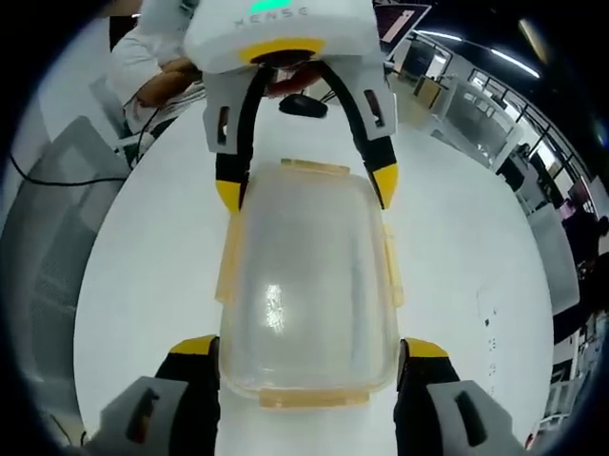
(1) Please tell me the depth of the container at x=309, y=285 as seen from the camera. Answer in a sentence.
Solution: The container at x=309, y=285 appears at a camera distance of 15.5 centimetres.
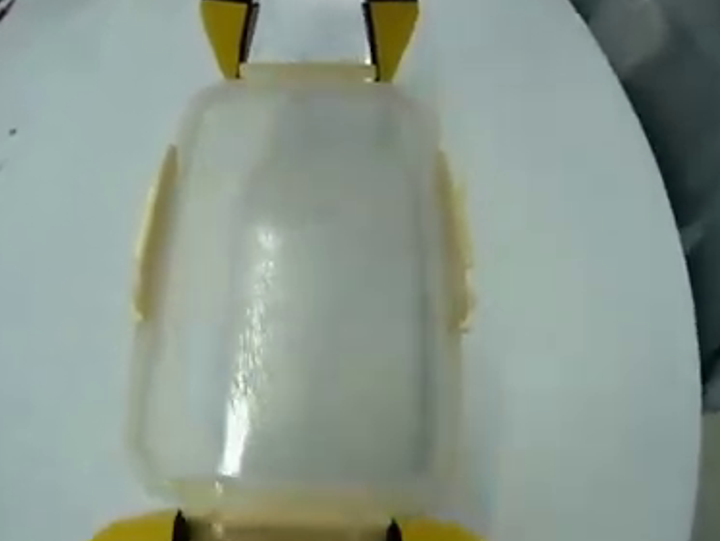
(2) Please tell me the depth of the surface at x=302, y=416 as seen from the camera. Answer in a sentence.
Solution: The surface at x=302, y=416 appears at a camera distance of 18.1 centimetres.
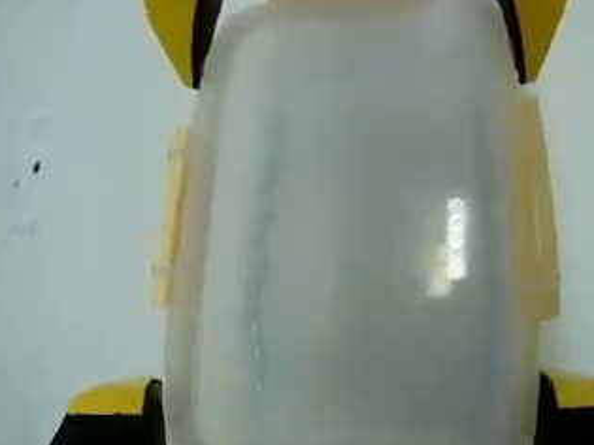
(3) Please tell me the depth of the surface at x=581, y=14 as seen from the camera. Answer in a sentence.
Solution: The surface at x=581, y=14 appears at a camera distance of 15.9 centimetres.
